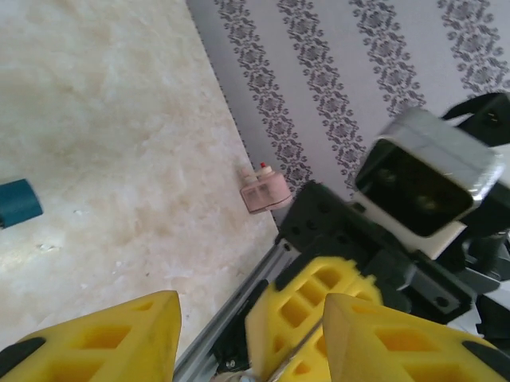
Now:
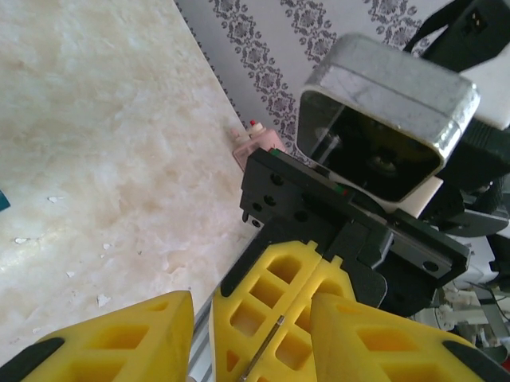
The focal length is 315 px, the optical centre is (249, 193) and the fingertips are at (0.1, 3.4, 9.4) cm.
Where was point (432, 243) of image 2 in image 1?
[444, 282]
